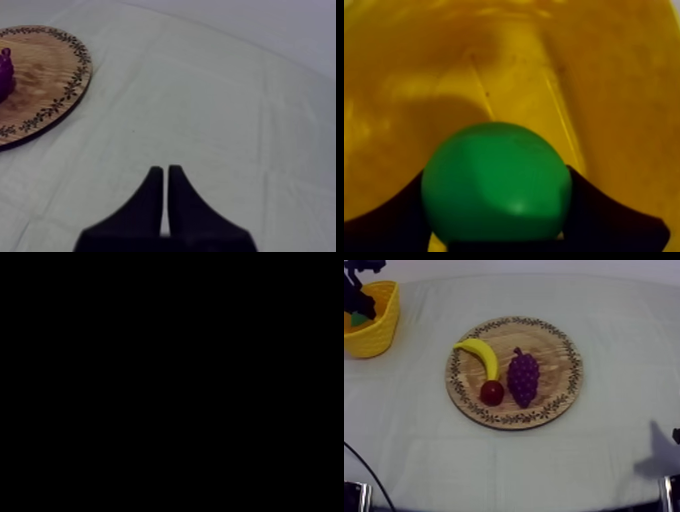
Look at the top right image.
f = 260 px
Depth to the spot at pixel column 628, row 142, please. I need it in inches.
Around 6.3 in
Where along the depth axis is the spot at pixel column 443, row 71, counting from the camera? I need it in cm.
Around 17.3 cm
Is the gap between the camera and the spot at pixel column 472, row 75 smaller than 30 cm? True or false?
True
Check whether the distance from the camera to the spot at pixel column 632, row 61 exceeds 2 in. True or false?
True
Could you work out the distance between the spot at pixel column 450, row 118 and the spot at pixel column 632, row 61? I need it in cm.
Around 12.6 cm
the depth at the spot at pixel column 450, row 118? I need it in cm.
Around 18.2 cm
